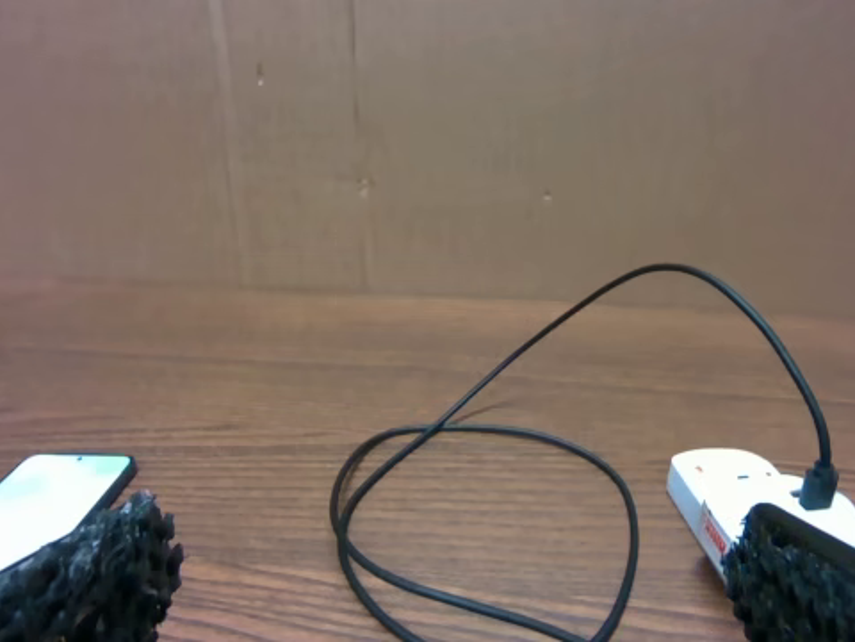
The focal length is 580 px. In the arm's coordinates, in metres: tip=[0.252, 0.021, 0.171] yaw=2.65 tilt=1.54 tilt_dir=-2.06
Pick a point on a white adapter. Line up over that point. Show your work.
White adapter: pixel (725, 480)
Going straight down, the gripper lands: below the image
Gap right in the image ≈ 0.151 m
Gap up in the image ≈ 0.183 m
Image right, in the arm's axes = (cos(yaw), sin(yaw)) = (cos(2.65), sin(2.65)) = (-0.882, 0.472)
Image up, in the arm's axes = (-sin(yaw), cos(yaw)) = (-0.472, -0.882)
Move = gap right · image right + gap up · image up = 0.151 · (-0.882, 0.472) + 0.183 · (-0.472, -0.882) = (-0.220, -0.090) m
New position = tip + move = (0.252, 0.021) + (-0.220, -0.090) = (0.032, -0.069) m
Length of the move = √((-0.220)² + (-0.090)²) = 0.238 m
Lined up already (within 0.02 m)? 0.238 ≥ 0.02, so no
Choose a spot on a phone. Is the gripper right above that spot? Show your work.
Phone: pixel (57, 487)
Going straight down, the gripper lands: below the image
Gap right in the image ≈ -0.248 m
Gap up in the image ≈ 0.198 m
Image right, in the arm's axes = (cos(yaw), sin(yaw)) = (cos(2.65), sin(2.65)) = (-0.882, 0.472)
Image up, in the arm's axes = (-sin(yaw), cos(yaw)) = (-0.472, -0.882)
Move = gap right · image right + gap up · image up = -0.248 · (-0.882, 0.472) + 0.198 · (-0.472, -0.882) = (0.125, -0.292) m
New position = tip + move = (0.252, 0.021) + (0.125, -0.292) = (0.377, -0.271) m
Length of the move = √(0.125² + (-0.292)²) = 0.318 m
Lined up (within 0.02 m)? 0.318 ≥ 0.02, so no
